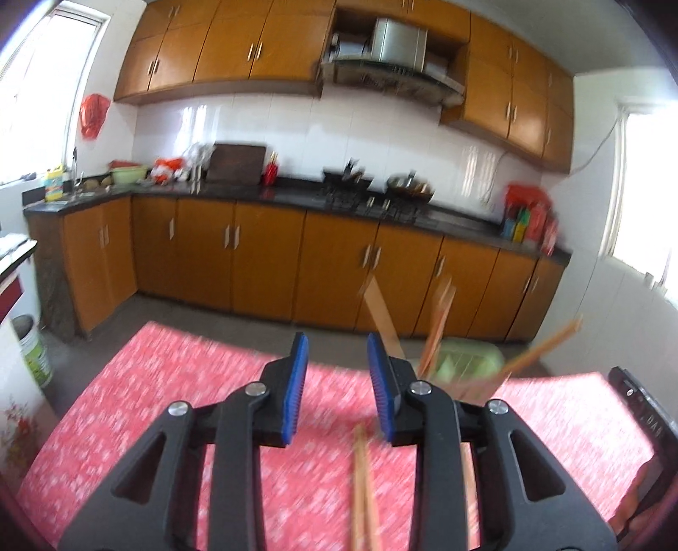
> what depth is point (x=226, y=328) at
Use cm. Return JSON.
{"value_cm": 139}
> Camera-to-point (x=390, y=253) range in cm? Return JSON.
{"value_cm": 135}
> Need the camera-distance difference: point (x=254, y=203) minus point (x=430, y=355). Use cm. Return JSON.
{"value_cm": 101}
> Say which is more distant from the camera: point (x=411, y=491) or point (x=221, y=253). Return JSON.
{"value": "point (x=221, y=253)"}
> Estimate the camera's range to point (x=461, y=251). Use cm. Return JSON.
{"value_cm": 135}
